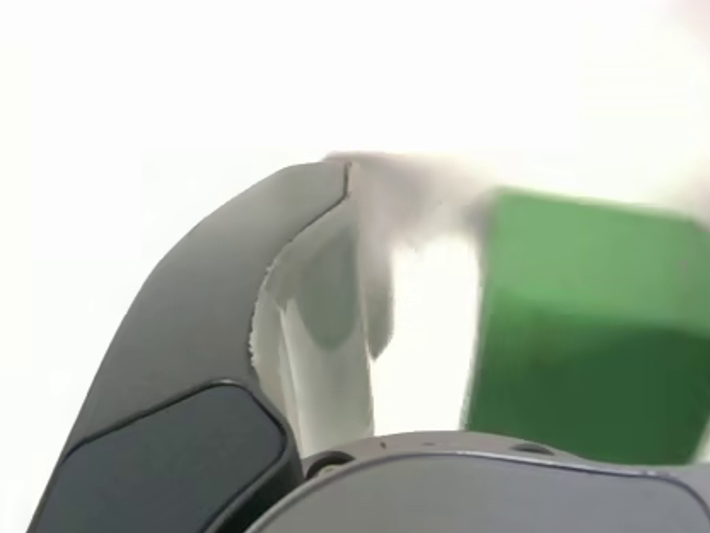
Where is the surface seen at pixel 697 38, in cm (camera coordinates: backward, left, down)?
(-11.5, -6.0, -4.0)

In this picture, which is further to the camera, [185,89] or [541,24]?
[185,89]

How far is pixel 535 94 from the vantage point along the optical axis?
4.97 inches

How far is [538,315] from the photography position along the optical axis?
0.11 m

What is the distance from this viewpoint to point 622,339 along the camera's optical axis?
10.6 cm

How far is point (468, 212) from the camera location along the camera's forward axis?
0.14 metres

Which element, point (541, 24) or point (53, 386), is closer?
point (541, 24)

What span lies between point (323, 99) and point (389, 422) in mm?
88

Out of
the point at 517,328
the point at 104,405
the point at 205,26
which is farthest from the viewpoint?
the point at 205,26

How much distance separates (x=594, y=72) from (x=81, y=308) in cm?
14.4

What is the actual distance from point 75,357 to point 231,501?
0.15 meters

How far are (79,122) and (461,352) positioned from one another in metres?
0.11

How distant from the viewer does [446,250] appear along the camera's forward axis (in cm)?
14.8

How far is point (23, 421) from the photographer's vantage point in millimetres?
217

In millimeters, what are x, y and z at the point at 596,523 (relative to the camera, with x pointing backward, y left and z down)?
(-55, -20, 21)

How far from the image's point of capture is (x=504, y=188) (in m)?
0.14

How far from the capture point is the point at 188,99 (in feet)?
0.47
